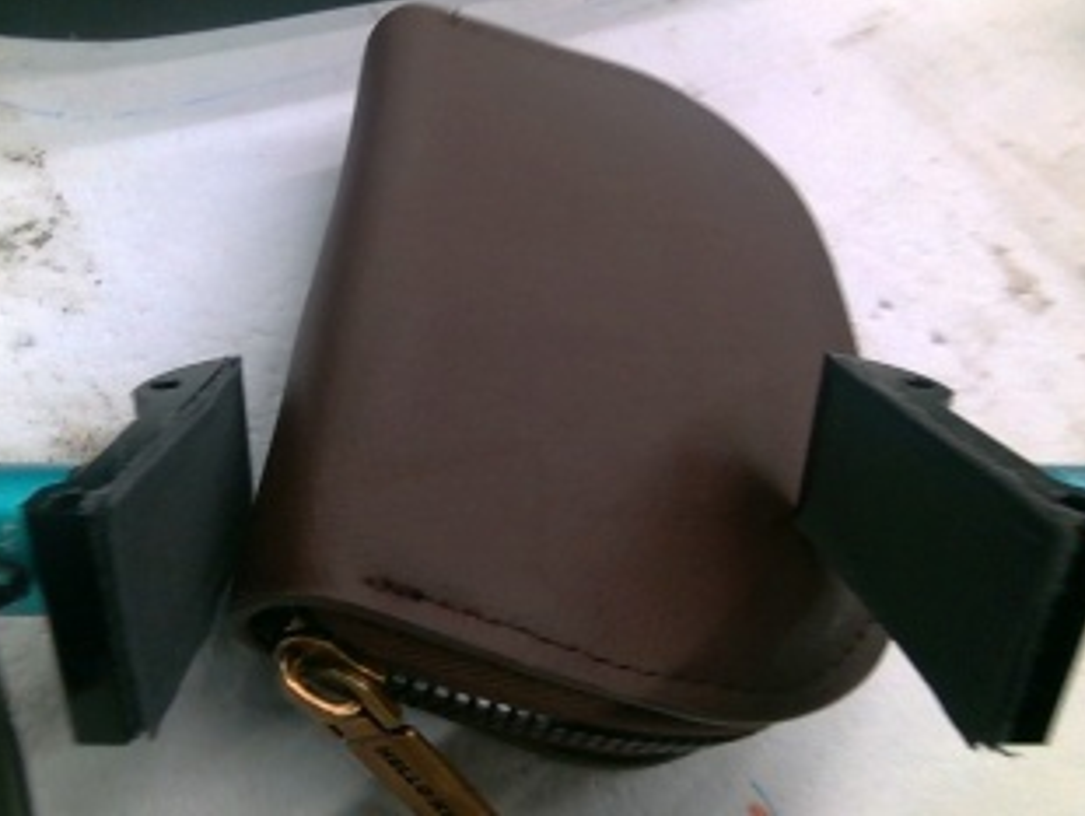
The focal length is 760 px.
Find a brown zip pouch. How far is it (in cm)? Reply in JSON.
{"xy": [530, 565], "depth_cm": 8.3}
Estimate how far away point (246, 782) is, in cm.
8.9
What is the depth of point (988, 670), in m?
0.067
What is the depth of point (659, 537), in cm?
9.0
